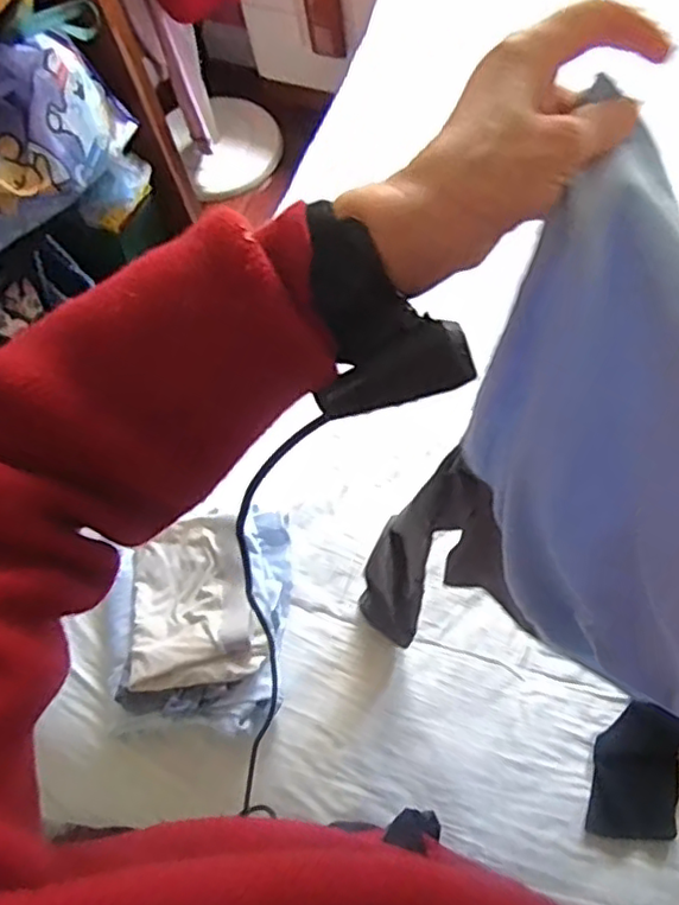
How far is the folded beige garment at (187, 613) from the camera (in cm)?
83.4
